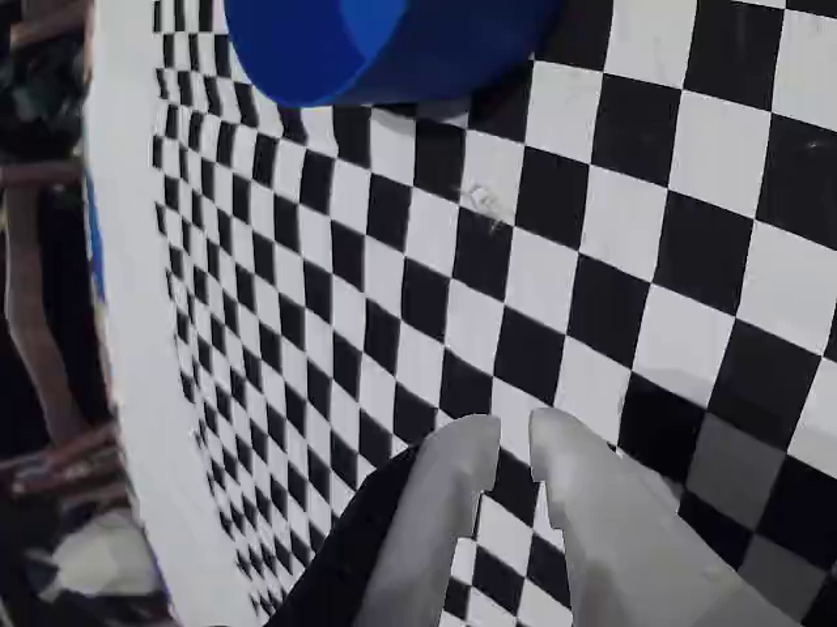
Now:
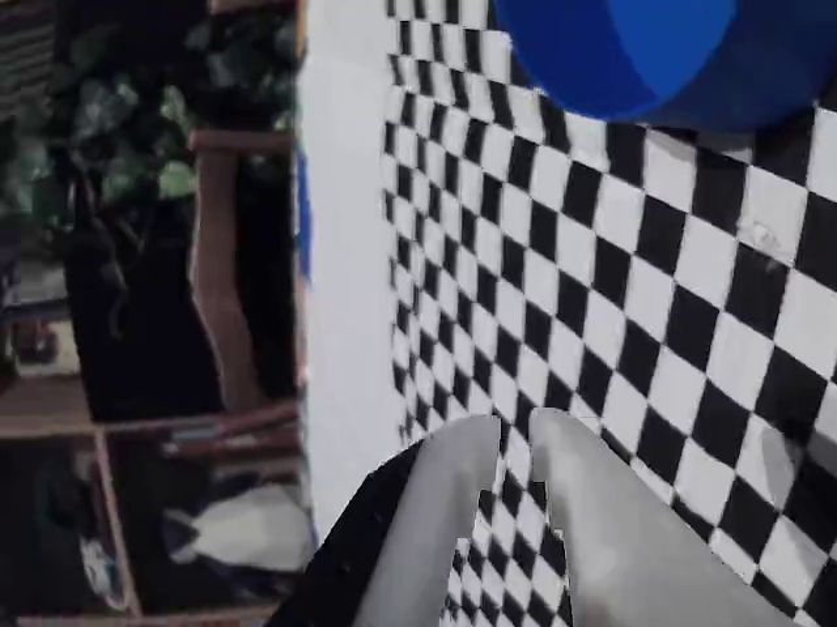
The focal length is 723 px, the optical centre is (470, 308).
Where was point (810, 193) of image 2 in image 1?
[526, 148]
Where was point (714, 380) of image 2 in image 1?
[453, 349]
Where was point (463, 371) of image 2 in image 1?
[237, 372]
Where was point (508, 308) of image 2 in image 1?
[264, 304]
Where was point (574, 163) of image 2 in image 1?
[307, 152]
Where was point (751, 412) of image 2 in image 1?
[492, 376]
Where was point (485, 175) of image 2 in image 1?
[234, 176]
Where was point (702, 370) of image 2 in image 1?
[441, 340]
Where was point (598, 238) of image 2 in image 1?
[332, 223]
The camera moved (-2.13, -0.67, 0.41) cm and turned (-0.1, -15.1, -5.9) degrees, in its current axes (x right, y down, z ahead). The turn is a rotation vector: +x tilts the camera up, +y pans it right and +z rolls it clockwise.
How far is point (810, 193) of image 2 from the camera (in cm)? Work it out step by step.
Same point in image 1: (526, 148)
Lens distortion: too large to triangulate
Depth ≈ 14.9 cm
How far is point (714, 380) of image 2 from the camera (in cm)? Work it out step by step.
Same point in image 1: (453, 349)
Lens distortion: too large to triangulate
Depth ≈ 18.6 cm
